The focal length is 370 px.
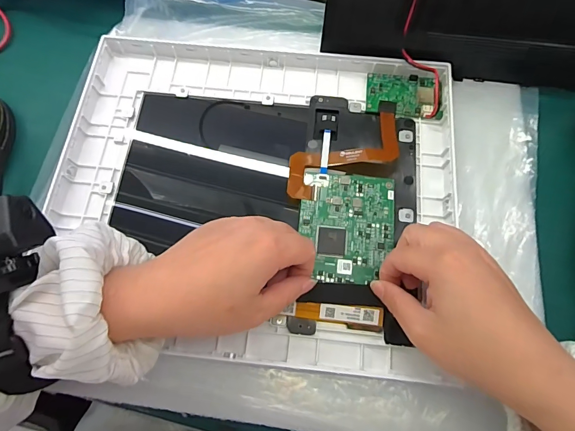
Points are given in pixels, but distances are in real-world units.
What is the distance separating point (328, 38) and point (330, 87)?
0.039 metres

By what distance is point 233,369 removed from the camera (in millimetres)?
253

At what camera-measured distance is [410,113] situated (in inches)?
12.25

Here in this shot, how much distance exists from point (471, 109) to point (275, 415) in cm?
29.2

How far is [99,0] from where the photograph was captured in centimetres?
41.4

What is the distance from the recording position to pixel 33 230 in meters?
0.198

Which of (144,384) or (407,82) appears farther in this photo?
(407,82)

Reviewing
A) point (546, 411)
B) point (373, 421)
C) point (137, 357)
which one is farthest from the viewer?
point (373, 421)

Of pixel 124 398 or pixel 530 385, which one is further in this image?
pixel 124 398

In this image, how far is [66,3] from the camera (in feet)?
1.290

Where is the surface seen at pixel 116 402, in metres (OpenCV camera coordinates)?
(-0.114, 0.125, 0.247)

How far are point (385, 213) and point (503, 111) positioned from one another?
0.153m

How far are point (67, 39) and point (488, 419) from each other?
53.3cm

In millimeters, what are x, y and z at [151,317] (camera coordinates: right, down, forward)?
(-70, 52, 190)

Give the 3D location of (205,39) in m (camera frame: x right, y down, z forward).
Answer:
(-0.077, -0.165, 0.346)

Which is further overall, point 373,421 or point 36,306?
point 373,421

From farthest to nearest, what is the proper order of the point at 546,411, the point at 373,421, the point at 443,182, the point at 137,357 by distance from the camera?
the point at 443,182 → the point at 373,421 → the point at 137,357 → the point at 546,411

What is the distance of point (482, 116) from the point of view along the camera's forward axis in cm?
32.0

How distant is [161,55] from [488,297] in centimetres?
32.3

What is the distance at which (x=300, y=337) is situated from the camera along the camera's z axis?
0.255 metres

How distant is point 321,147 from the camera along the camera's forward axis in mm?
299

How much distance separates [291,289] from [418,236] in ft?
0.286

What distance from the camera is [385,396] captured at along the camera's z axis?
24.6 centimetres
